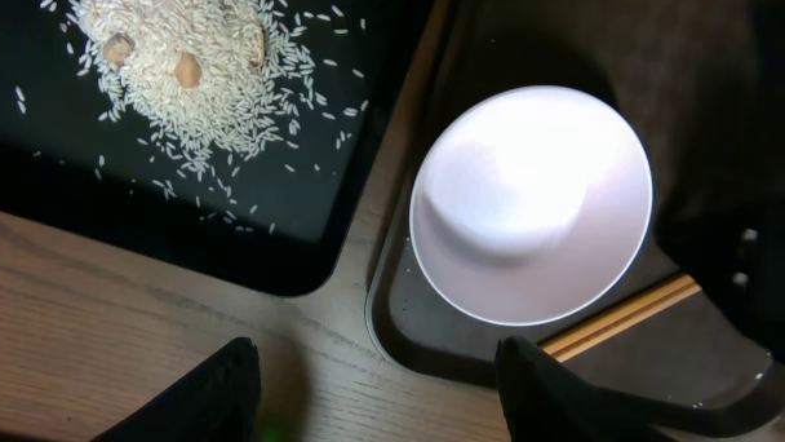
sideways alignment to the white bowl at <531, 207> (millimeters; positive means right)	91
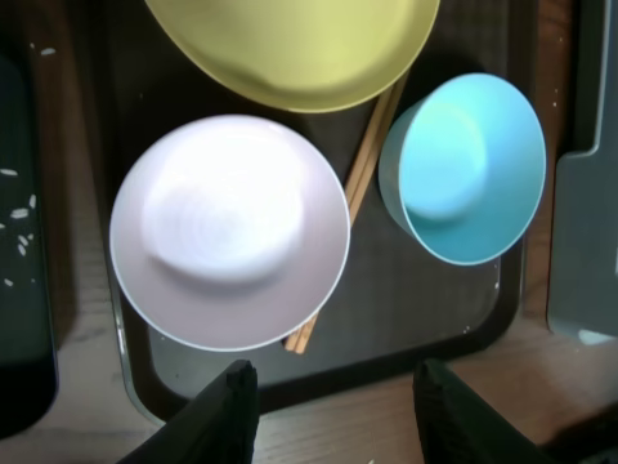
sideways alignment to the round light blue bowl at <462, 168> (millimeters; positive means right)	98
